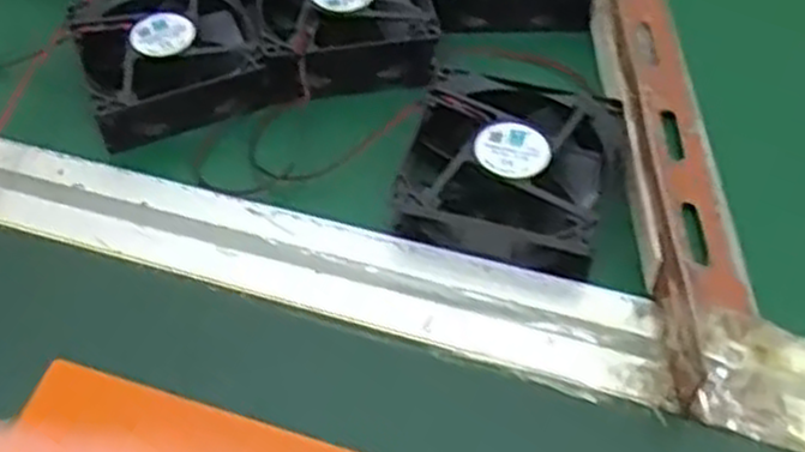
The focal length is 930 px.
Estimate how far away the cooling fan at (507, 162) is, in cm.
38.0
